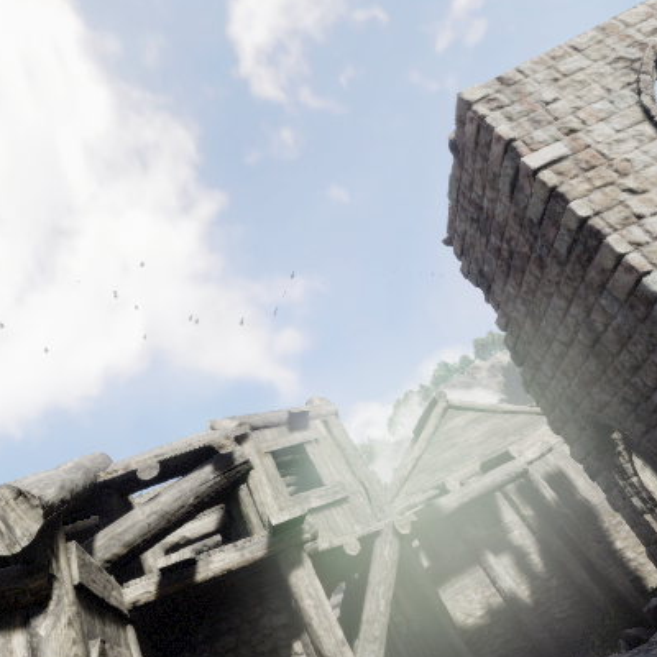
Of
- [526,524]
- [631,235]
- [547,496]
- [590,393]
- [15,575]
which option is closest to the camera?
[15,575]

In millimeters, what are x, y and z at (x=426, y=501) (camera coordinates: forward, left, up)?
(18093, -3220, -6031)

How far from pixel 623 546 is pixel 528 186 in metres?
13.1

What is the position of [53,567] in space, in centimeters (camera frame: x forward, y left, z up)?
(415, 245, -213)

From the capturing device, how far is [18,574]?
403 cm

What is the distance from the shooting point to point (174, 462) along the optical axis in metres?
9.53

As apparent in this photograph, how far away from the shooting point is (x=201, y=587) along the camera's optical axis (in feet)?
23.6

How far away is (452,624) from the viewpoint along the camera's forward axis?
13.8 meters

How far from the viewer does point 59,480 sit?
485 cm

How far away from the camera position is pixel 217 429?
910cm

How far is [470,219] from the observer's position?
12965 mm

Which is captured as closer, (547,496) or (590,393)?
(590,393)

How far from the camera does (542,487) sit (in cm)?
1622

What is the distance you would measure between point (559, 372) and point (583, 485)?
852cm

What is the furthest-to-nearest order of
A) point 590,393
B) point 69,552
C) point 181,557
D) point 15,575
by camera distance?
1. point 590,393
2. point 181,557
3. point 69,552
4. point 15,575

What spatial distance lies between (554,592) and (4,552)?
55.9 ft

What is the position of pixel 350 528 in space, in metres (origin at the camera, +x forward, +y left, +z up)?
(9.48, -0.36, -3.72)

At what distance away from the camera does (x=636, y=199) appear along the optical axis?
9360 mm

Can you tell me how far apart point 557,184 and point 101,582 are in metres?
9.17

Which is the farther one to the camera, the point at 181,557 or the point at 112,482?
the point at 112,482

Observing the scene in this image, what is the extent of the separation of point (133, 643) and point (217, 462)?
2586 millimetres

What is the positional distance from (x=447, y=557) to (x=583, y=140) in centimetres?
1244

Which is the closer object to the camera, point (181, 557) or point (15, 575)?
point (15, 575)
